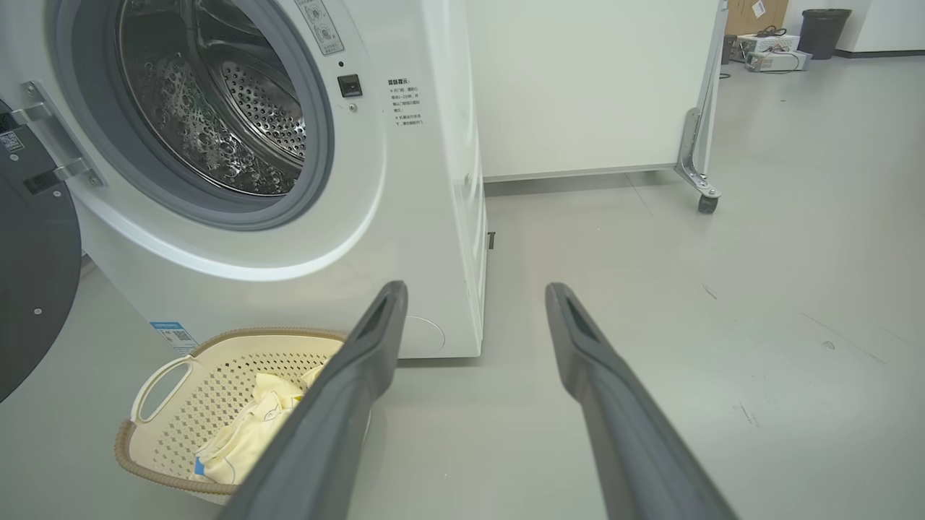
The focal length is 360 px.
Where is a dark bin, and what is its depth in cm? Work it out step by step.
Position in the image: (824, 20)
Edge pixels: (800, 30), (840, 35)
Size in the image = √((840 - 800)² + (35 - 30)²) = 40 px
True size ≈ 23.7 cm
Distance from the camera = focal length · true size / size in the image = 360 · 23.7 / 40 = 213.3 cm
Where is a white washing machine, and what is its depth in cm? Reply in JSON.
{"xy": [251, 125], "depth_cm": 65.5}
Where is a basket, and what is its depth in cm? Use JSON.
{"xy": [159, 439], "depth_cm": 44.3}
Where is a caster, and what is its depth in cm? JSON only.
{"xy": [708, 203], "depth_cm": 86.8}
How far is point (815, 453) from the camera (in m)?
0.43
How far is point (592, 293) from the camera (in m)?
0.70
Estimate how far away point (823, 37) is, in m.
2.06
